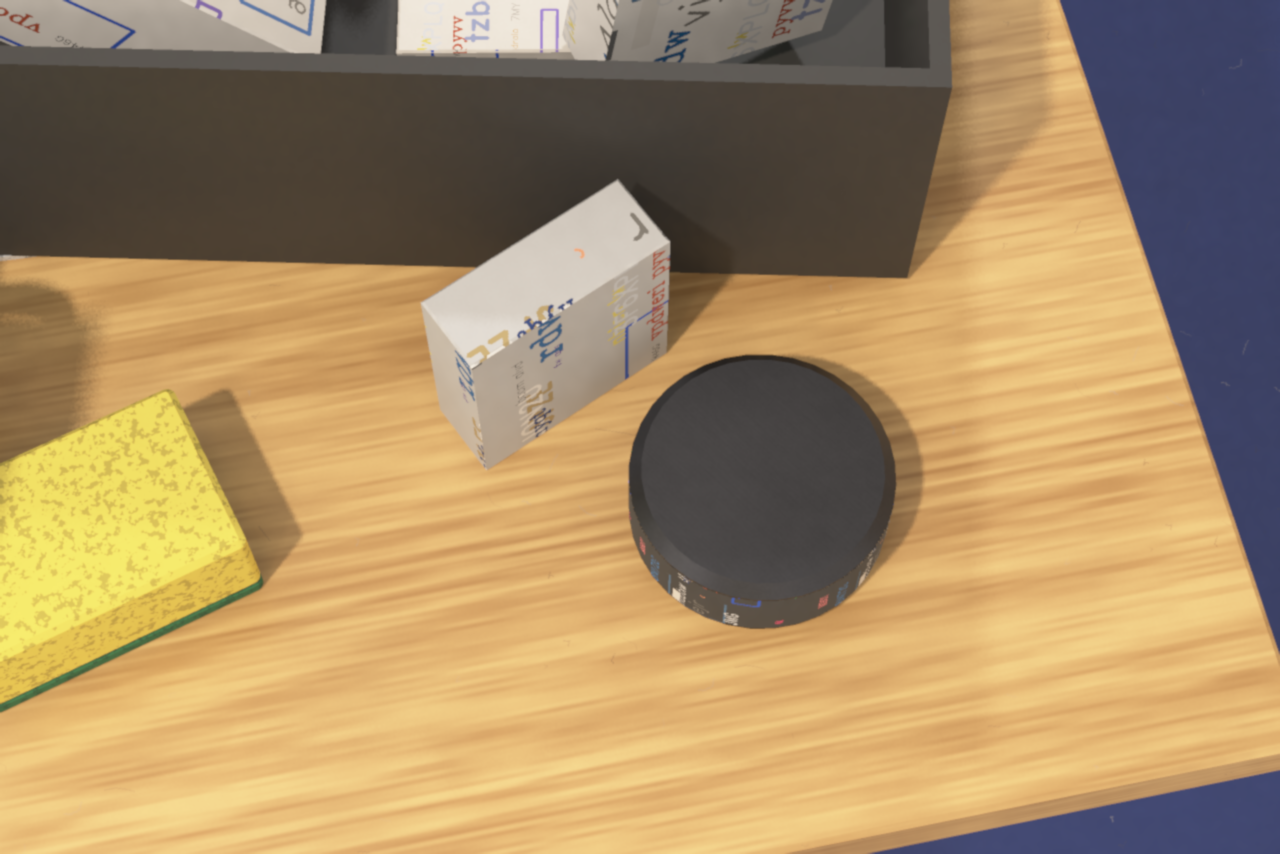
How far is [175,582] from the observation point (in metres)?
0.699

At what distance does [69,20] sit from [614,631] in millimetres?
265

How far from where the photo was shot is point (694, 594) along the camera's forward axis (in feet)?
2.346

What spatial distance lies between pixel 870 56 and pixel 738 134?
13.4 centimetres

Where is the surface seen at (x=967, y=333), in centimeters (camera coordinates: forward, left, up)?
(77.6, -11.2, 3.2)

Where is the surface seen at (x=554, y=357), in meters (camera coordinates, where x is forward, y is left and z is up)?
(0.715, 0.027, 0.022)

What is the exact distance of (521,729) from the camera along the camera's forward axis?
717mm

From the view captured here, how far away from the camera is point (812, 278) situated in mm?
784

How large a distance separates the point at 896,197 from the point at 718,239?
0.210ft

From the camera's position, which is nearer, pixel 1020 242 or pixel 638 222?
pixel 638 222

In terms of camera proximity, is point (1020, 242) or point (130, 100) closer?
point (130, 100)

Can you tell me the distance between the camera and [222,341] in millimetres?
773

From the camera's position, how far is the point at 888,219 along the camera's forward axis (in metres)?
0.745

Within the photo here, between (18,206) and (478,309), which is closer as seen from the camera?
(478,309)

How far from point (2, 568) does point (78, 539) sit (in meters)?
0.024

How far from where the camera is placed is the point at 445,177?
28.65 inches

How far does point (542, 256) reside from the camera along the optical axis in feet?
2.288
